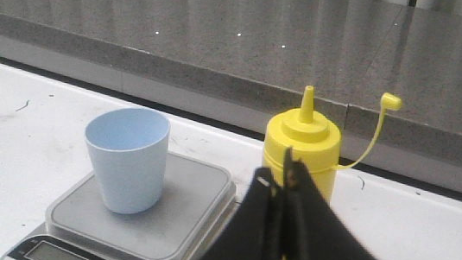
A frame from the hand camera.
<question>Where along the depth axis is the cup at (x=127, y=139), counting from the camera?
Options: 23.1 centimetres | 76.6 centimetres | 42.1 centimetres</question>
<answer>42.1 centimetres</answer>
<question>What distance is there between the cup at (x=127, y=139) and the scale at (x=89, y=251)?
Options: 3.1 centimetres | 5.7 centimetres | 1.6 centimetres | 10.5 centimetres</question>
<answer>10.5 centimetres</answer>
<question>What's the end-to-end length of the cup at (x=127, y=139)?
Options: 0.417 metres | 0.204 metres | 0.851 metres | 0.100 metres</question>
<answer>0.100 metres</answer>
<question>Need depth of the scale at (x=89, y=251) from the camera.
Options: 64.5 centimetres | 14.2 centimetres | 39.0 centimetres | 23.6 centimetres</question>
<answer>39.0 centimetres</answer>
